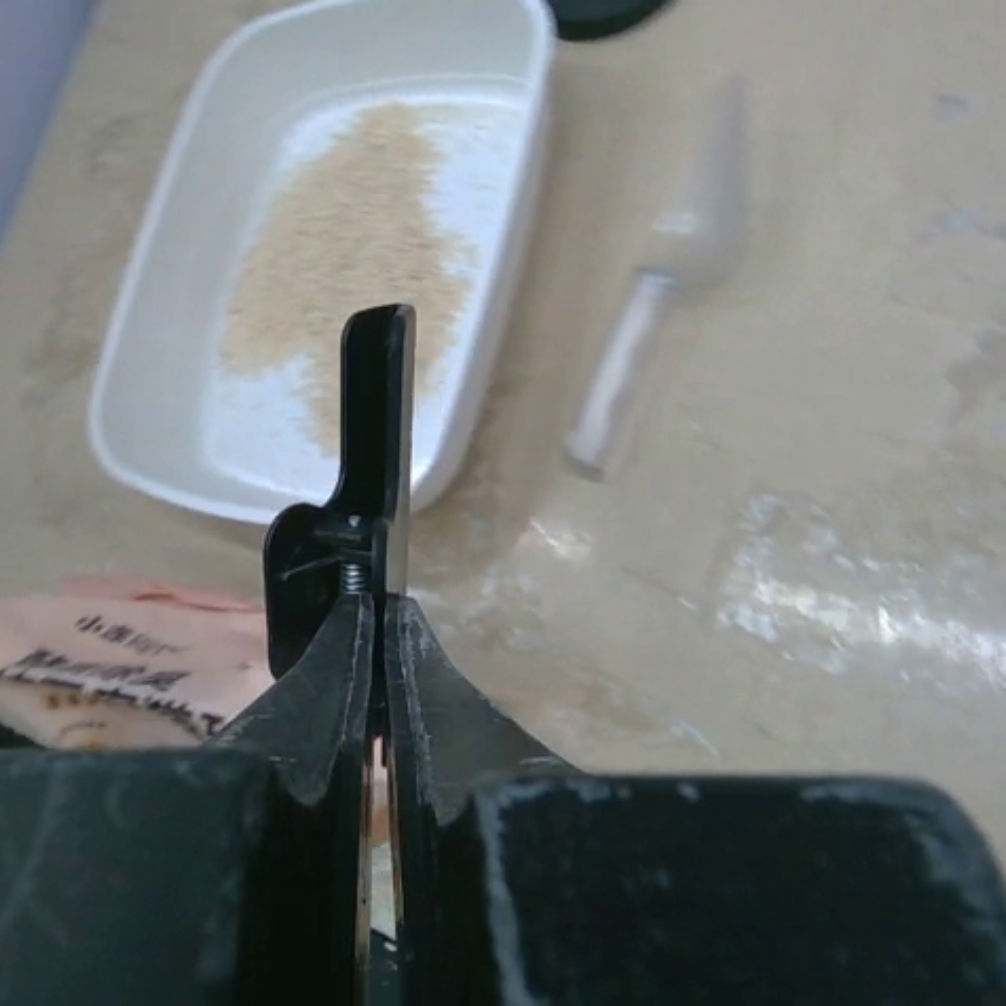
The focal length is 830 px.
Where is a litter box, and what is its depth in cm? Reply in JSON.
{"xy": [214, 436], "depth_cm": 61.7}
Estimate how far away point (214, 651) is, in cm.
41.6
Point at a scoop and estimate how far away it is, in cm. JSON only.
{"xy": [698, 229], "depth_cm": 45.1}
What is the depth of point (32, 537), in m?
0.683
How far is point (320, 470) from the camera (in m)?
0.565
